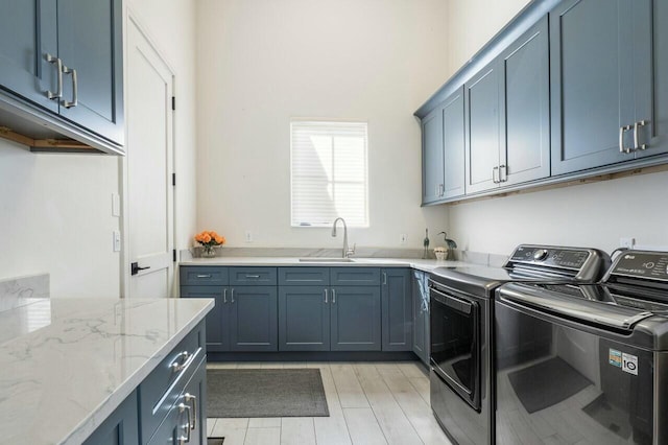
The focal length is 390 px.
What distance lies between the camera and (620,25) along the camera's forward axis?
163cm

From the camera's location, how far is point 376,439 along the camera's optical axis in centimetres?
223

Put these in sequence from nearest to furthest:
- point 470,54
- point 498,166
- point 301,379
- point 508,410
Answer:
1. point 508,410
2. point 498,166
3. point 301,379
4. point 470,54

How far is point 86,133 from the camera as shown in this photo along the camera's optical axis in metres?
1.26

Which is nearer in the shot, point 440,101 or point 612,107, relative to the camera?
point 612,107

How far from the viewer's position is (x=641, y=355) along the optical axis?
105cm

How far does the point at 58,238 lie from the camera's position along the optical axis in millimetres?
1701

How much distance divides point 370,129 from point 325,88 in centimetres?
63

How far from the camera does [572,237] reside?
2.34m

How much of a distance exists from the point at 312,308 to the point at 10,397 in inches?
111

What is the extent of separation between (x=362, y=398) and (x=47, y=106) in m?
2.50

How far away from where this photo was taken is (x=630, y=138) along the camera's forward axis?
5.14ft

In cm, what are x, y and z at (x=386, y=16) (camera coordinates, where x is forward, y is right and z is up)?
(414, 55, 217)

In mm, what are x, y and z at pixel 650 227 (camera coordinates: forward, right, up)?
(1840, 1481, -22)

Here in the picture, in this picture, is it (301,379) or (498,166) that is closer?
(498,166)

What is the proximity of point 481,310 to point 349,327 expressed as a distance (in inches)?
70.1

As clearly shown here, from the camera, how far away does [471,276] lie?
2.08m

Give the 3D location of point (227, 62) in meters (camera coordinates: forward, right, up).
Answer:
(4.02, -1.09, 1.64)

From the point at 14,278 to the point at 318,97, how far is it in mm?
3232

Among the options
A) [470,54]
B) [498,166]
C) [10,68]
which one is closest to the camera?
[10,68]

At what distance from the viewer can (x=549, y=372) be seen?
4.60 ft

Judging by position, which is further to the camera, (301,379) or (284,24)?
(284,24)

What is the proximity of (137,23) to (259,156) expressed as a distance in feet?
5.59
